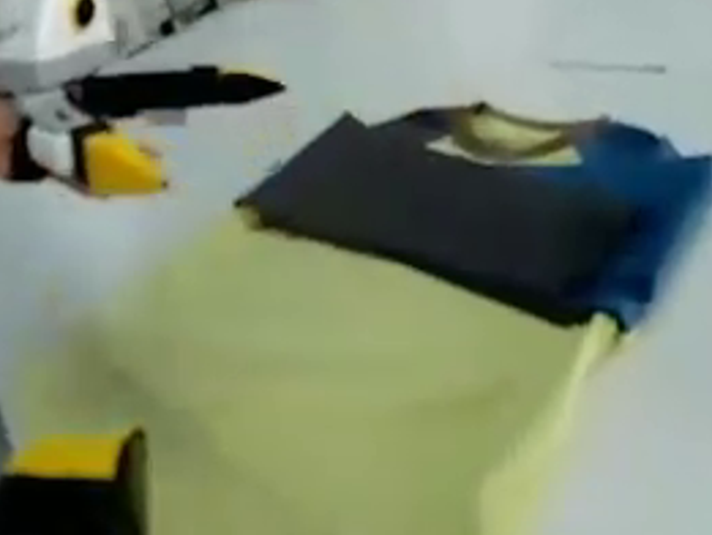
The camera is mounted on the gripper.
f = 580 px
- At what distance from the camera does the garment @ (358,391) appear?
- It's about 28.2 cm away.
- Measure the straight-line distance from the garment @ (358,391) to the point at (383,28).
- The distance is about 72.0 cm.
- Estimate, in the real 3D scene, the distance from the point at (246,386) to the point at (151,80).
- 20.5 cm or so.
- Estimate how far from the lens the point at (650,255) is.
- 26.7 cm or so.
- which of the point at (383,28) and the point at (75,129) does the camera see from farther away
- It's the point at (383,28).
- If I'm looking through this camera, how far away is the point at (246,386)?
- Its depth is about 31.5 cm.
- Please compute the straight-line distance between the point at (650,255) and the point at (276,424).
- roughly 21.0 cm
